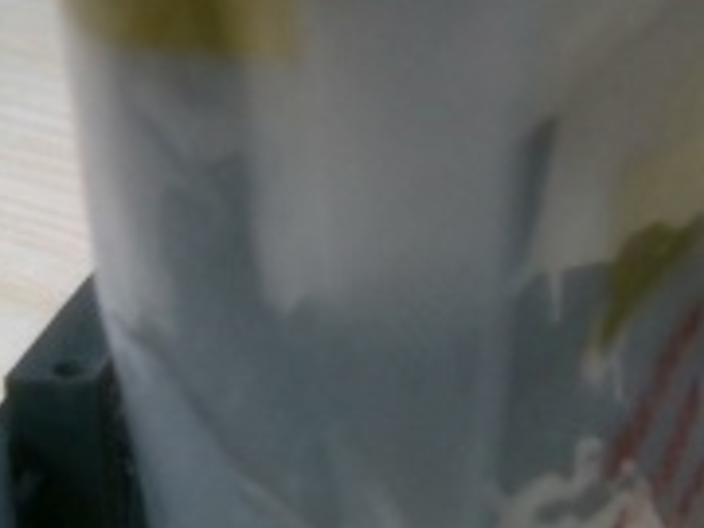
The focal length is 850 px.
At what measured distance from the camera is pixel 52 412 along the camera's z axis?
70 millimetres

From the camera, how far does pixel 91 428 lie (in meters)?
0.07

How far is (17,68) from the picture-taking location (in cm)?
39.9

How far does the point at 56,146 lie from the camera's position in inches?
12.91
